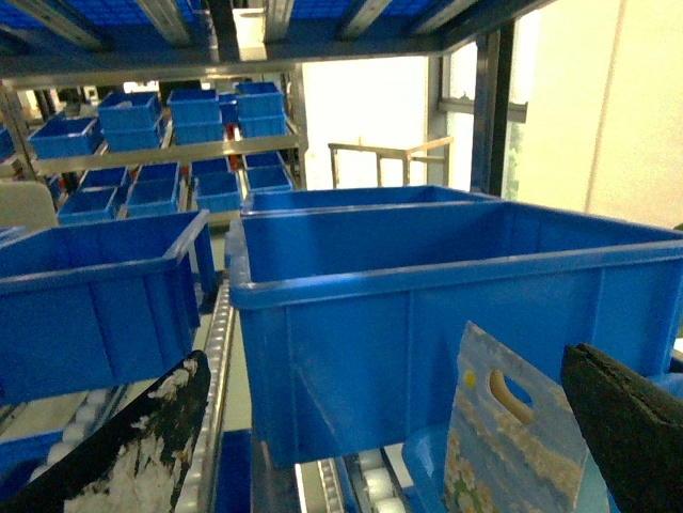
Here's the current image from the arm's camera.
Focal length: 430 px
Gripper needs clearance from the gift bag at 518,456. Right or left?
Left.
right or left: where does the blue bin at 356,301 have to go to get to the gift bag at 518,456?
Right.
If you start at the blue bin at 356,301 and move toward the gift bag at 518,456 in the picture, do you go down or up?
Down.
